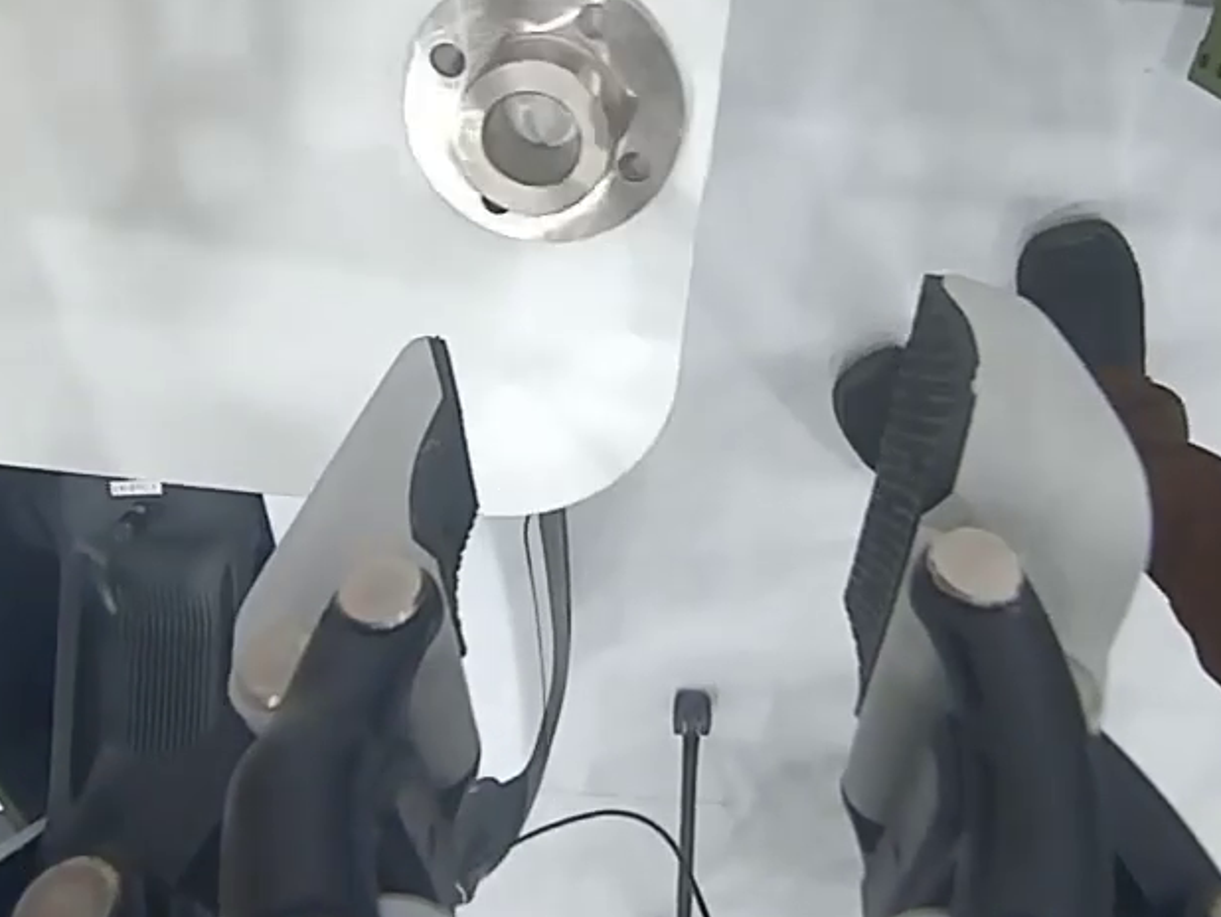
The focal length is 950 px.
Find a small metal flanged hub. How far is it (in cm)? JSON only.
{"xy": [540, 82], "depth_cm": 17.2}
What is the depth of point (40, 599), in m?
0.77
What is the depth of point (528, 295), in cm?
22.1
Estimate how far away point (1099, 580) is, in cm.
8.4
